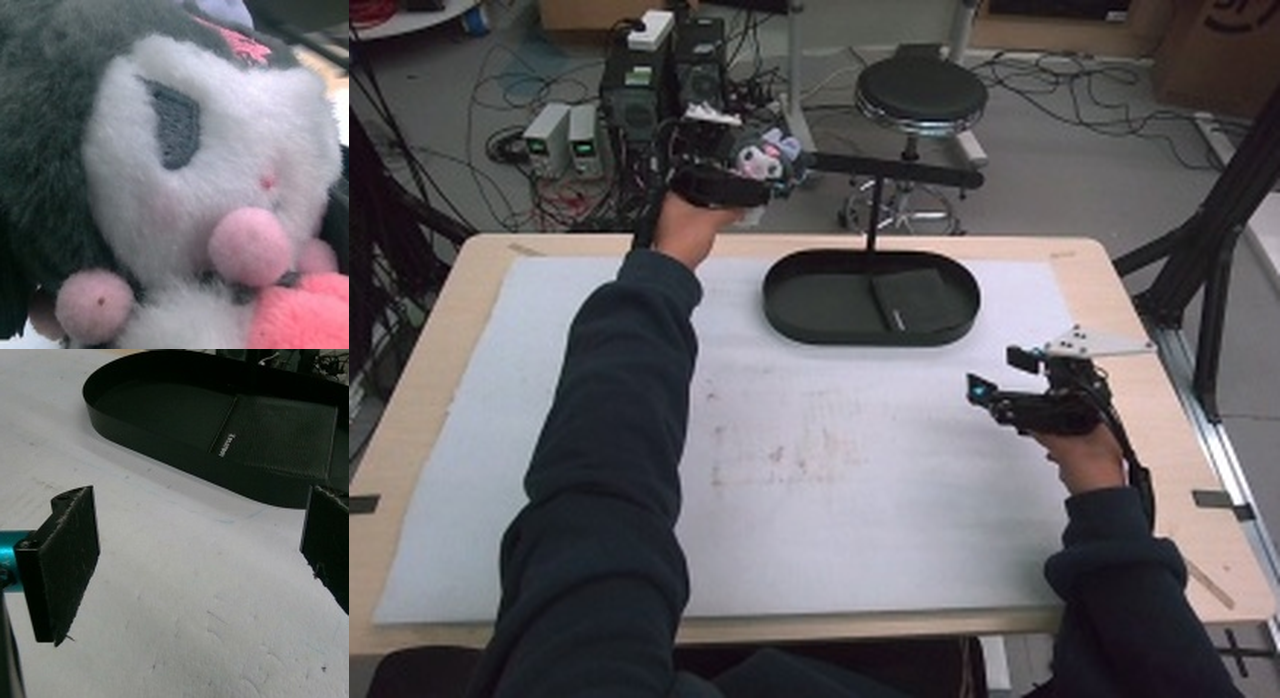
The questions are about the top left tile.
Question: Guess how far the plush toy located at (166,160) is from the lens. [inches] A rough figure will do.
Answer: 3 inches

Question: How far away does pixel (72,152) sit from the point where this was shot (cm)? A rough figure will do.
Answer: 7 centimeters

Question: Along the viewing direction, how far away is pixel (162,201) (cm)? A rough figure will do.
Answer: 7 centimeters

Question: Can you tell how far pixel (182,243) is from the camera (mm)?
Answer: 67 millimeters

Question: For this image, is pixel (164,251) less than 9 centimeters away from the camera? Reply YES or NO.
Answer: YES

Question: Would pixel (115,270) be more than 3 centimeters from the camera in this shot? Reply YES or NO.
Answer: YES

